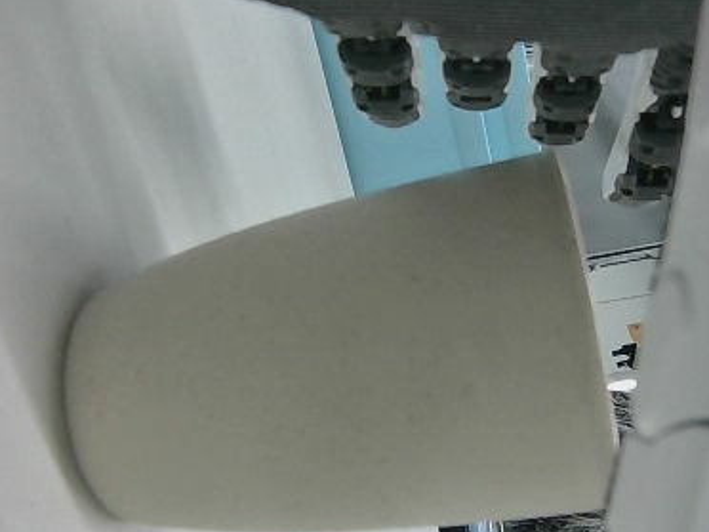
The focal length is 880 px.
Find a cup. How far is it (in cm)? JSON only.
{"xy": [342, 361], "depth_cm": 15.9}
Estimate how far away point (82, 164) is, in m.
0.203
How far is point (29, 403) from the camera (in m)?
0.165
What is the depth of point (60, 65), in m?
0.200
